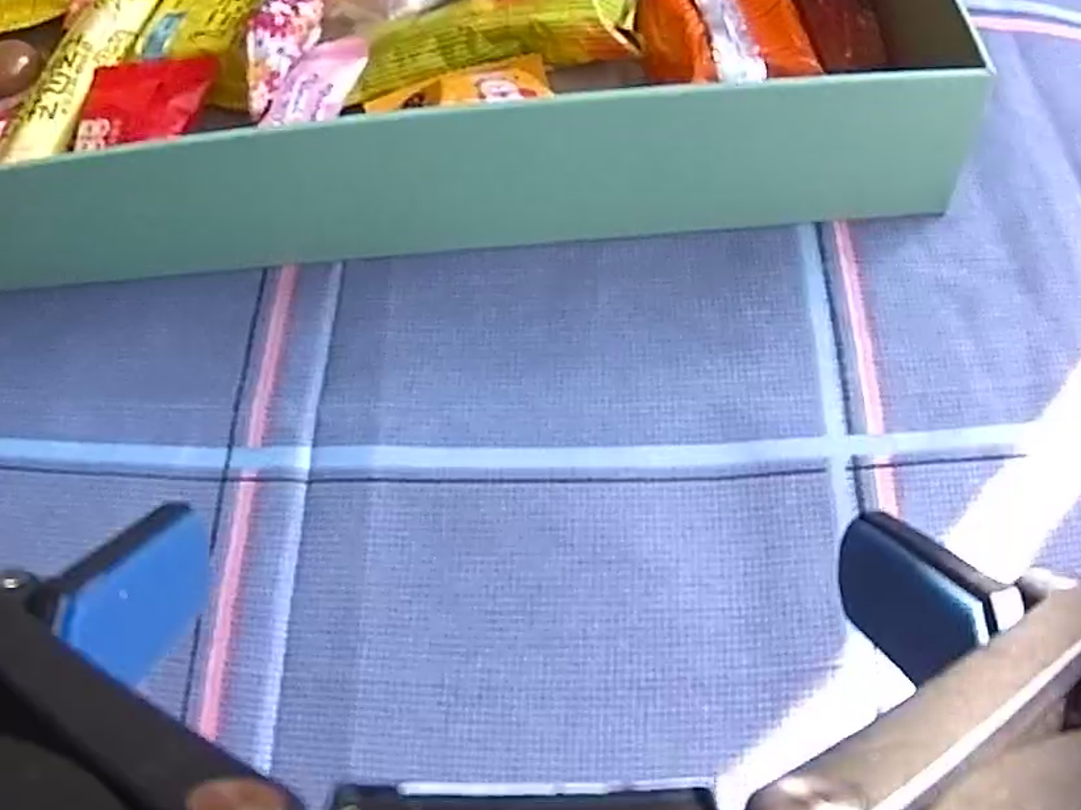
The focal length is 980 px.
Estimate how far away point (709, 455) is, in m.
0.241
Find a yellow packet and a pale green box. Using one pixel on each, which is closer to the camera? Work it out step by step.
Yellow packet: at (574, 23), depth ≈ 29.4 cm
Pale green box: at (654, 159), depth ≈ 25.5 cm
Comparison: 25.5 < 29.4
Closer: pale green box
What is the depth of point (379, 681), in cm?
21.6
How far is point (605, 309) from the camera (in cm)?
26.9
